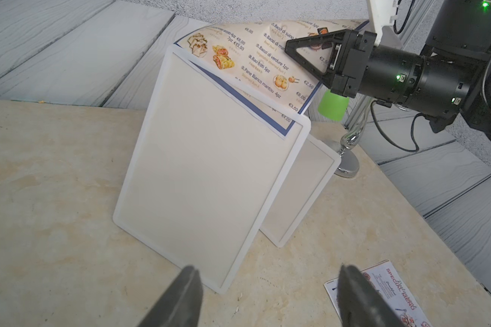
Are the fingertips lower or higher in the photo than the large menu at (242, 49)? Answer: Lower.
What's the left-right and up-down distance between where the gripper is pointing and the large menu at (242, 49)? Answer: Left 25 millimeters / up 29 millimeters.
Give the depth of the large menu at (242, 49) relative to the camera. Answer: Roughly 321 millimeters.
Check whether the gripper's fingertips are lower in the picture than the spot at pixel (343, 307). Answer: No.
